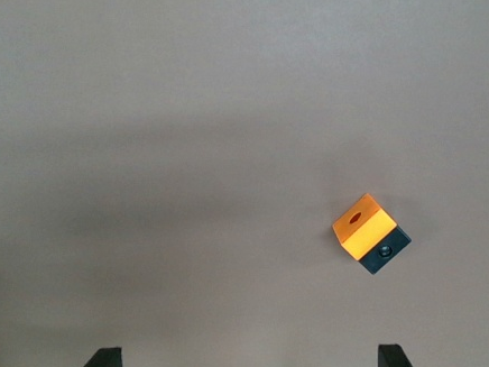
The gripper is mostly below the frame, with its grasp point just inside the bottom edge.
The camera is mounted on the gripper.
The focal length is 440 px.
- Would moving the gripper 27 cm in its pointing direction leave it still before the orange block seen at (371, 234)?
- Yes
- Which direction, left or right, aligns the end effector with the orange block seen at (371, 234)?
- In this image, the orange block seen at (371, 234) sits on the gripper's right.
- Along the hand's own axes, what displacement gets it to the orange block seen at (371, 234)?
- In the end effector's own frame, reaching the orange block seen at (371, 234) takes a move of 13.5 cm to the right, 3.8 cm down and 40.2 cm forward.
